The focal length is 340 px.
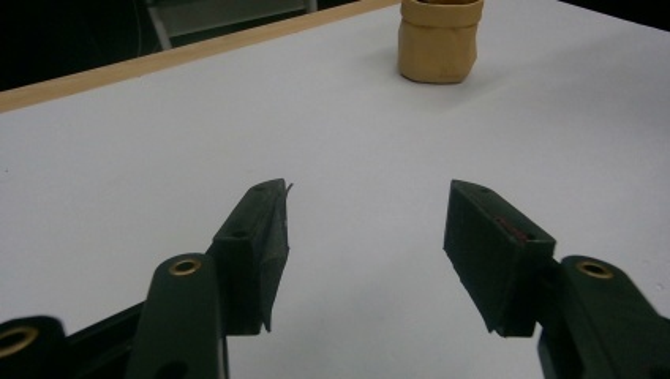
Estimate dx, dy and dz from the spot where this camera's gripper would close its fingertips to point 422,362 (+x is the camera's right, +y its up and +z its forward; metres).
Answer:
(0.035, -0.080, 0.059)

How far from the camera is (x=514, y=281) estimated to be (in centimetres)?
7.3

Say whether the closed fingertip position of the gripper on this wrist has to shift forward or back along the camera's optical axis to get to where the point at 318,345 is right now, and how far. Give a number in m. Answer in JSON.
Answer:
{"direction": "forward", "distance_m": 0.065}

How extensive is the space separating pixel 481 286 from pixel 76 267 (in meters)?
0.235

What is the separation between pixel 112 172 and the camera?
27.0 centimetres

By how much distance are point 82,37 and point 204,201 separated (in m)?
1.467

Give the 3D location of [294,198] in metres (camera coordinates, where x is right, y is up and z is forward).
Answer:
(-0.030, -0.006, 0.250)

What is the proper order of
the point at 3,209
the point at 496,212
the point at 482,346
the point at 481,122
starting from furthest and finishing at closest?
the point at 481,122 > the point at 3,209 > the point at 482,346 > the point at 496,212

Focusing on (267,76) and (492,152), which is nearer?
(492,152)

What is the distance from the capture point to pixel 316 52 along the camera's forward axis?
0.413 m

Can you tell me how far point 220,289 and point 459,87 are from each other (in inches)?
13.66

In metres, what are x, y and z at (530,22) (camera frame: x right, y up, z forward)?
(0.271, 0.232, 0.473)

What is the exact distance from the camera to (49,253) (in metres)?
0.218

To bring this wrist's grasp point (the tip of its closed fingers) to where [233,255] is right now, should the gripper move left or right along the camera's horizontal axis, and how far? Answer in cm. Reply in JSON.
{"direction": "left", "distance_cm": 3.1}

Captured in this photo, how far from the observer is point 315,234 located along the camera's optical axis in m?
0.227

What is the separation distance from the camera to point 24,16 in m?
1.188

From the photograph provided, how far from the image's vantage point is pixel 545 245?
70 mm

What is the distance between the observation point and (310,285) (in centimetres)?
20.2

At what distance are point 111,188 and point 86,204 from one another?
19mm

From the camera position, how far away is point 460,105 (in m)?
0.331

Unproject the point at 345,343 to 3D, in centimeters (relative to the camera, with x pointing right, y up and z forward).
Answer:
(0.5, -8.1, 17.9)

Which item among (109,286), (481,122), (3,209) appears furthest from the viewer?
(481,122)

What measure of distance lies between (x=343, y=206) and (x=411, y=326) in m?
0.093

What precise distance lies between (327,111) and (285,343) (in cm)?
21.5

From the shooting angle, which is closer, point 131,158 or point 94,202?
point 94,202

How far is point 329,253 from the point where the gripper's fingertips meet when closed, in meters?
0.109
